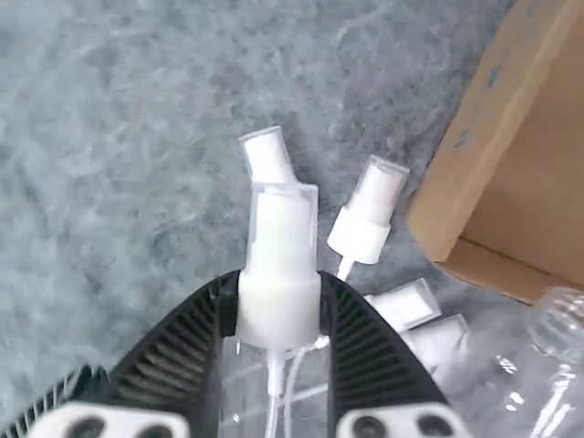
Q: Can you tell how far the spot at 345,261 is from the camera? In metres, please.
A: I'd estimate 0.194 m.
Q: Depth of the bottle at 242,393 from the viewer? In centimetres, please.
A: That's 22.0 cm.
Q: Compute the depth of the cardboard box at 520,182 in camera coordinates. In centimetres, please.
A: Close to 19.7 cm.
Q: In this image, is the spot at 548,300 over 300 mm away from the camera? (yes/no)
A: No
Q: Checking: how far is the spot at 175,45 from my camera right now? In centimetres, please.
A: Estimated at 18.0 cm.
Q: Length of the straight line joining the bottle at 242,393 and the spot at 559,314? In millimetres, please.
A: About 160 mm.
